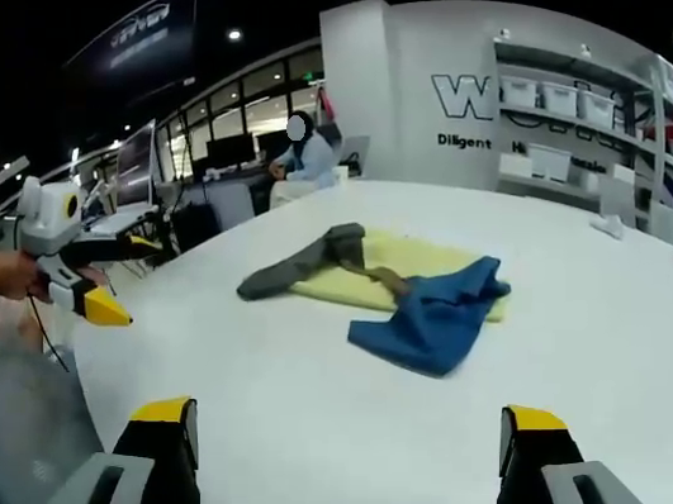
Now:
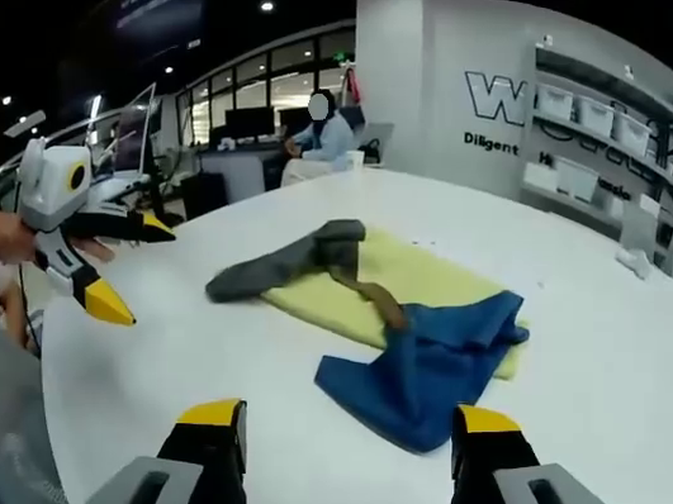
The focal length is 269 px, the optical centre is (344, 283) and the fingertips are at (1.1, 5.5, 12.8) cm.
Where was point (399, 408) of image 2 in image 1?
[417, 346]
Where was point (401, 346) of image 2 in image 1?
[409, 305]
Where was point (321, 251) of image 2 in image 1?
[332, 249]
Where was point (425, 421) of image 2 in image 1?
[438, 352]
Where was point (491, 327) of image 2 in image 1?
[477, 283]
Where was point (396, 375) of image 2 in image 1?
[409, 323]
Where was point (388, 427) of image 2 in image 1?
[410, 361]
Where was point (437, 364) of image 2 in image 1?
[440, 314]
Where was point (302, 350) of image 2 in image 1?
[331, 321]
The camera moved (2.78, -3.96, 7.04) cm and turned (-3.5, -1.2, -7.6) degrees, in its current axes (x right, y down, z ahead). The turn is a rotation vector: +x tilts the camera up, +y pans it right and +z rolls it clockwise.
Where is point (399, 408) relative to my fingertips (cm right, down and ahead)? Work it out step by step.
Match in image 1: (417, 346)
Lens distortion: too large to triangulate
Estimated depth ≈ 18.6 cm
Right of the camera ≈ 4.2 cm
Down from the camera ≈ 9.5 cm
Offset = (right, down, depth) - fingertips = (4.2, 9.5, 18.6) - (1.1, 5.5, 12.8) = (3.1, 4.0, 5.8) cm
Between the fingers? no
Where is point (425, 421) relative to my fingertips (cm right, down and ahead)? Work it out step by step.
Match in image 1: (438, 352)
Lens distortion: too large to triangulate
Estimated depth ≈ 17.3 cm
Right of the camera ≈ 5.9 cm
Down from the camera ≈ 10.2 cm
Offset = (right, down, depth) - fingertips = (5.9, 10.2, 17.3) - (1.1, 5.5, 12.8) = (4.8, 4.7, 4.5) cm
Between the fingers? no
